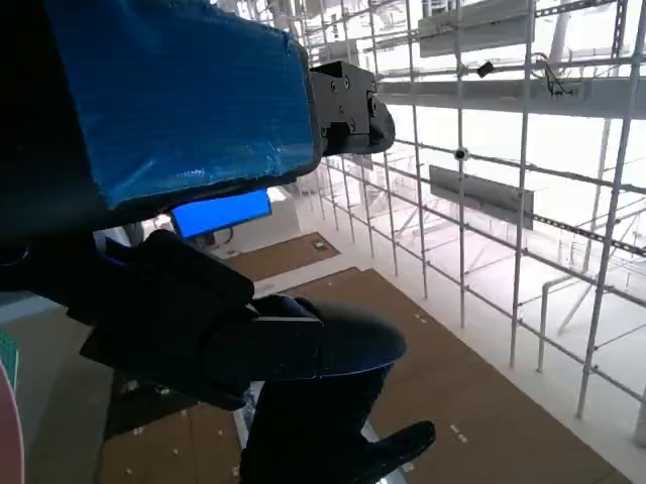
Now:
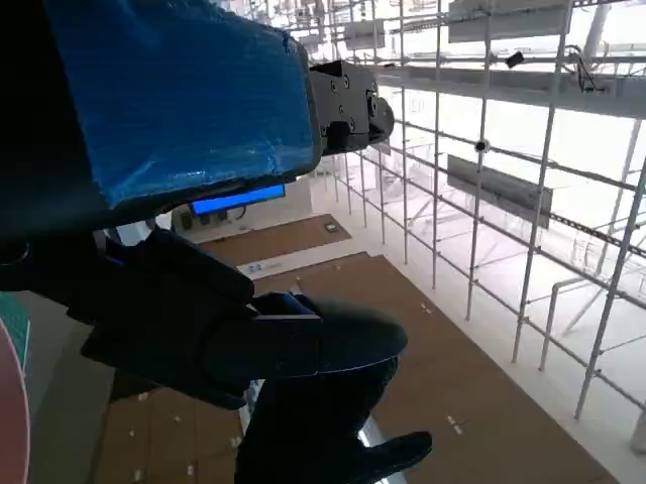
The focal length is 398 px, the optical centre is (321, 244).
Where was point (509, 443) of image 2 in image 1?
[514, 447]
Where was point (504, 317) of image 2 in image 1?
[497, 320]
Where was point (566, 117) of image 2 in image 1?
[539, 121]
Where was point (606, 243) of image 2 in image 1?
[589, 240]
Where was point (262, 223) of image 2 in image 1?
[251, 245]
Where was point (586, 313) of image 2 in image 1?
[578, 310]
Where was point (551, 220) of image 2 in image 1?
[535, 221]
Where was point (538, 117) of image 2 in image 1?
[512, 123]
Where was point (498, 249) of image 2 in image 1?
[485, 254]
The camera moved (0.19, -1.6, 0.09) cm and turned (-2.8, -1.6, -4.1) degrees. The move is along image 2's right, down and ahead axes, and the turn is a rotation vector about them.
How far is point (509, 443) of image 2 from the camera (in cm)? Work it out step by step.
In image 1: (514, 447)
Lens distortion: small
With the camera's turn undone = (514, 447) rotated by (2.8, 1.6, 4.1) degrees = (509, 439)
Parallax in y = 439 - 443 = -4 px, too small to triangulate
Depth by eye ≈ 212.3 cm
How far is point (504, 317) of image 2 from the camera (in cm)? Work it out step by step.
In image 1: (497, 320)
Lens distortion: small
With the camera's turn undone = (497, 320) rotated by (2.8, 1.6, 4.1) degrees = (504, 314)
Parallax in y = 314 - 317 = -3 px, too small to triangulate
Depth by eye ≈ 300.9 cm
